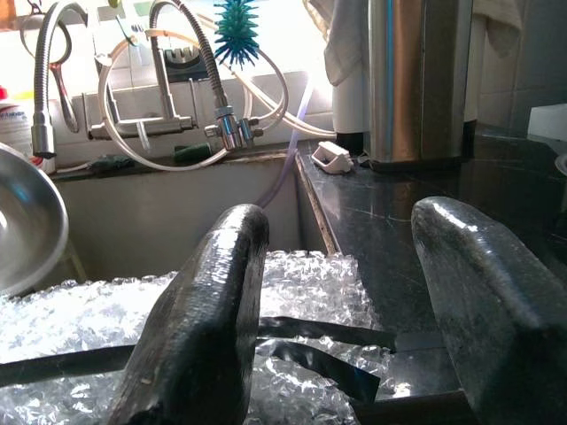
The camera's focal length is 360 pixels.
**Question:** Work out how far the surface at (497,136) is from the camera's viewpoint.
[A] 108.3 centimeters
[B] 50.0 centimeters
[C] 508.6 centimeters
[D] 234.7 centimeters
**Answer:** B

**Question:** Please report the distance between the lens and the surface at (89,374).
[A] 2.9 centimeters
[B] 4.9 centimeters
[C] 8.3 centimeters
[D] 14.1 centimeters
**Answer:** D

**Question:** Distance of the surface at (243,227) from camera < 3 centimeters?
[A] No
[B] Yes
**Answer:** A

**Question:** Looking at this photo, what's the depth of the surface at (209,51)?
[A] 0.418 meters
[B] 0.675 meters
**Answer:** A

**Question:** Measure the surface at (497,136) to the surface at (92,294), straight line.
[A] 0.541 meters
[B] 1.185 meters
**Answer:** A

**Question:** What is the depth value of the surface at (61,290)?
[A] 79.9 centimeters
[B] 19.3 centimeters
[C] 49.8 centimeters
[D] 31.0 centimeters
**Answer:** B

